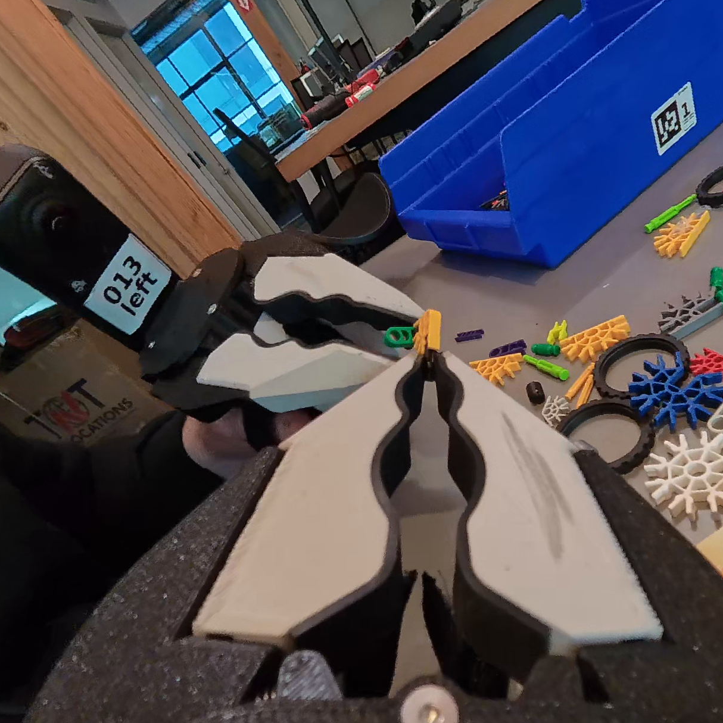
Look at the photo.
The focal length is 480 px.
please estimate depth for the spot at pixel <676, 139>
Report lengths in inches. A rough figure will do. approximately 13 inches
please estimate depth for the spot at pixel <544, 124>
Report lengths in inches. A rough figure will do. approximately 12 inches
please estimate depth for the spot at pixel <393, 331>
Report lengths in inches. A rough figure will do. approximately 6 inches
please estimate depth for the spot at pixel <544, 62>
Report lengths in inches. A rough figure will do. approximately 19 inches
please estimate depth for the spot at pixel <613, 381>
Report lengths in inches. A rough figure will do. approximately 9 inches
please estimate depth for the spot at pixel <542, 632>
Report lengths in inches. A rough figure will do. approximately 2 inches
